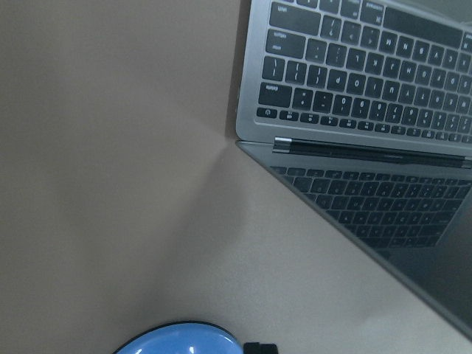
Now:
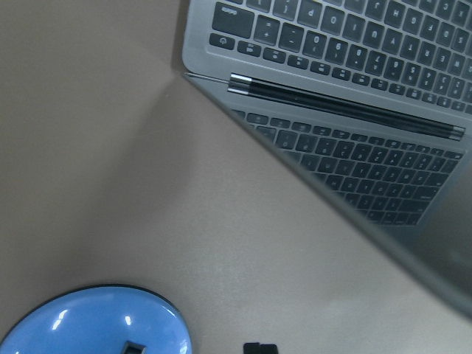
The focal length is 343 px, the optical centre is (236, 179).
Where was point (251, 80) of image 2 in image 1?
[291, 140]
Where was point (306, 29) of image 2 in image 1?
[334, 93]
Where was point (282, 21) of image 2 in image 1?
[314, 90]
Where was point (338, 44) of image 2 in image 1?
[362, 102]
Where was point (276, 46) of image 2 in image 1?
[310, 111]
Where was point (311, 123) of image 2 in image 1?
[341, 170]
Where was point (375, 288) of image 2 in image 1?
[404, 305]
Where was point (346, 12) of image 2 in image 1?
[367, 76]
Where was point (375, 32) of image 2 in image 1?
[392, 88]
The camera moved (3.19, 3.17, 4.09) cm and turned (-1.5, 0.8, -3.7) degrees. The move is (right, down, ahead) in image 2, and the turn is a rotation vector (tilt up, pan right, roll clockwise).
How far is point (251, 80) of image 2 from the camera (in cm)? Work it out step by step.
Same point in image 1: (291, 140)
Lens distortion: small
Corrected for the turn = (291, 140) rotated by (1.5, -0.8, 3.7) degrees = (289, 134)
Parallax in y = 134 - 80 = 54 px
Pixels from centre = 134 - 179 = -45 px
Depth = (focal length * move down - pixels from centre * move ahead) / parallax = (343 * 3.17 - (-45) * 4.09) / 54 = (1087.31 - (-184.05)) / 54 = 1271.36 / 54 = 23.5 cm
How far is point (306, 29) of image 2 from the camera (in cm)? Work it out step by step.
Same point in image 1: (334, 93)
Lens distortion: small
Corrected for the turn = (334, 93) rotated by (1.5, -0.8, 3.7) degrees = (335, 90)
Parallax in y = 90 - 29 = 61 px
Pixels from centre = 90 - 179 = -89 px
Depth = (focal length * move down - pixels from centre * move ahead) / parallax = (343 * 3.17 - (-89) * 4.09) / 61 = (1087.31 - (-364.01)) / 61 = 1451.32 / 61 = 23.8 cm
